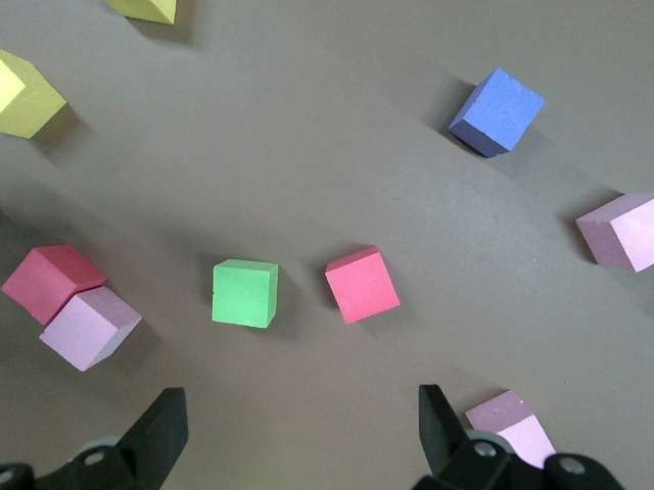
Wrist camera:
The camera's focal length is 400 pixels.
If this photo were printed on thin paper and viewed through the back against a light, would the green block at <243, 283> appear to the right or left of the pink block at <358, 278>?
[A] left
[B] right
B
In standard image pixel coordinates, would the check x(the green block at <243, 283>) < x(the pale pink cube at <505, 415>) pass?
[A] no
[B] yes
B
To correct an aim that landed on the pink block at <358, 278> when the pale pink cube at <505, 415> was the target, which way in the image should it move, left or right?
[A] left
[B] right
B
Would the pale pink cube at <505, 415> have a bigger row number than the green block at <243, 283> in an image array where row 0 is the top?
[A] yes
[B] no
A
